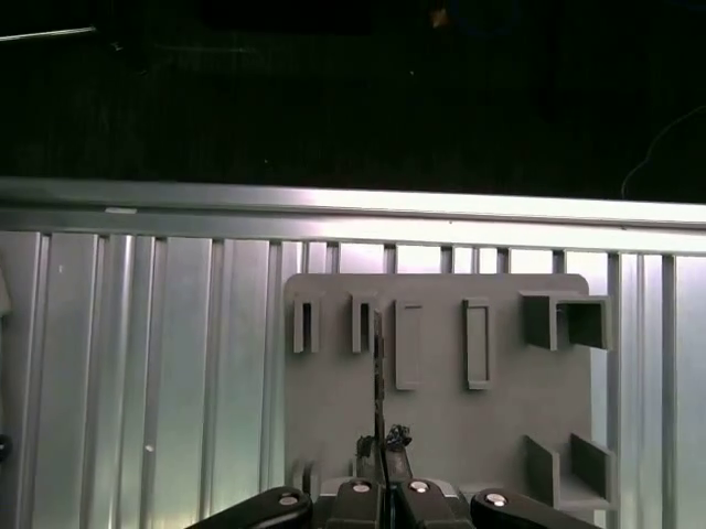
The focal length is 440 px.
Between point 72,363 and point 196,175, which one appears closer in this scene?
point 72,363

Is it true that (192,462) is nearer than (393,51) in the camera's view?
Yes

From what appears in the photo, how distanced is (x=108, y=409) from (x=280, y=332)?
12.8 cm

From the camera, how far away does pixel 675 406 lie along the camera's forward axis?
30.2 cm

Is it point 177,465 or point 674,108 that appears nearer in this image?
point 177,465

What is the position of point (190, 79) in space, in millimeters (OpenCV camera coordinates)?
(-408, -483, 1099)

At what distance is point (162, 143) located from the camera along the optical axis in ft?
3.58

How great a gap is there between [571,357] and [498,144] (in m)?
0.93

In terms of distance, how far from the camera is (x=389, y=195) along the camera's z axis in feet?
1.00

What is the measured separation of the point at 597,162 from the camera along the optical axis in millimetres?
1117

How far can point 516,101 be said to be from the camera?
44.06 inches

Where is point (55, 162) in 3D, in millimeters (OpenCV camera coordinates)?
(-746, -273, 1090)

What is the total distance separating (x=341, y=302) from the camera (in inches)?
11.56

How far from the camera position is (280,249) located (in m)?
0.30

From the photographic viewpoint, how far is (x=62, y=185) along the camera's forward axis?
29.8cm

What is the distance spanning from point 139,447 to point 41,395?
0.248 ft

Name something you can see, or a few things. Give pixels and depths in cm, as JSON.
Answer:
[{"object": "gray tray", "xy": [441, 431], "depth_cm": 29.1}, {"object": "ribbed metal worktop", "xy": [167, 365], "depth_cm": 29.5}]

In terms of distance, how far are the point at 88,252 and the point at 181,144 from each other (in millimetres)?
885
